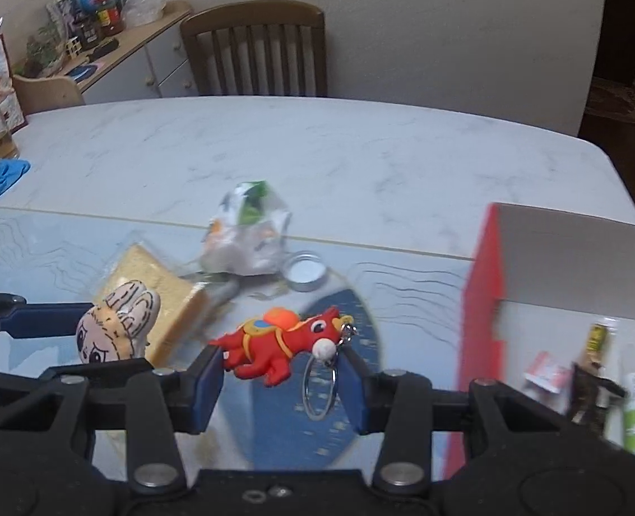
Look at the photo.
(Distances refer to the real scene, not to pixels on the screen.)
(1) What's the straight distance from the spot at (x=13, y=451) over to the spot at (x=138, y=441)?
Solution: Somewhere around 2.3cm.
(2) Am I right that the spot at (x=13, y=451) is closer to the camera than the spot at (x=179, y=139), or not?
Solution: Yes
(3) Depth difference? the spot at (x=213, y=22) vs. the spot at (x=591, y=260).
Solution: The spot at (x=213, y=22) sits 78.9cm further back.
(4) how far away is the spot at (x=290, y=83) from the camera in this shot
Solution: The depth is 120.7cm.
